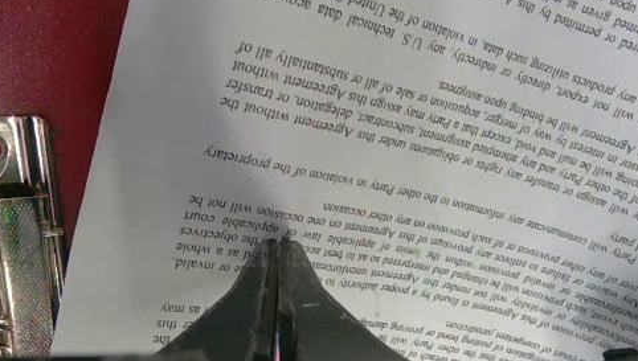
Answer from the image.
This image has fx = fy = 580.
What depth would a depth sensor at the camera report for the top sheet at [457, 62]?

That's 13.9 cm.

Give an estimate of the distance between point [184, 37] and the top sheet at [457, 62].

roughly 6.4 cm

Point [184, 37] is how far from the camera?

It's roughly 12.1 cm from the lens.

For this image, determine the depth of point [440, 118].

I'd estimate 14.4 cm.

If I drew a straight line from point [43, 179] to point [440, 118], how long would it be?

I'd say 9.4 cm.

